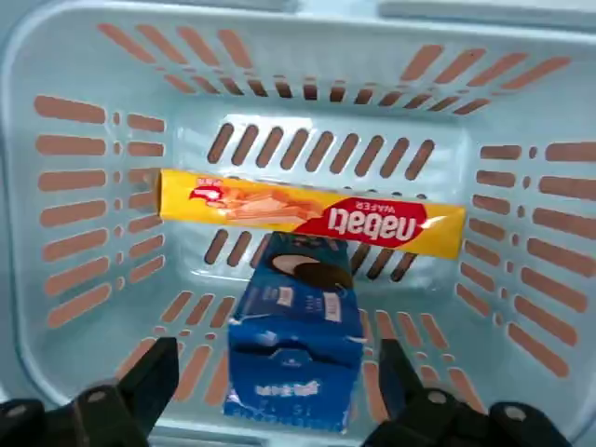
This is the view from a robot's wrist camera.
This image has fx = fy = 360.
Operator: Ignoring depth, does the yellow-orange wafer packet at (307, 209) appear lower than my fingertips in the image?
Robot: no
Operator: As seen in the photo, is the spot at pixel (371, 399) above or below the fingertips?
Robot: below
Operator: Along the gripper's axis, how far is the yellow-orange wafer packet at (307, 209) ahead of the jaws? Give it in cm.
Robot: 7.5 cm
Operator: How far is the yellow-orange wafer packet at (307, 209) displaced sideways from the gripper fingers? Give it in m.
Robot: 0.012 m right
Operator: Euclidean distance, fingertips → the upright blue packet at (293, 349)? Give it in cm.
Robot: 0.8 cm
